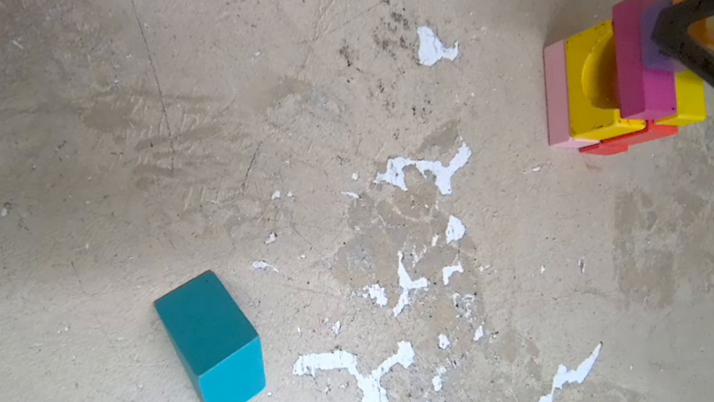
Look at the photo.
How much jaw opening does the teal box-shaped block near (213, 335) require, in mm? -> approx. 31 mm
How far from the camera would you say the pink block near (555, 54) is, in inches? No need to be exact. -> approx. 12 in
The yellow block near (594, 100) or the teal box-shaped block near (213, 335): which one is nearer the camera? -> the teal box-shaped block
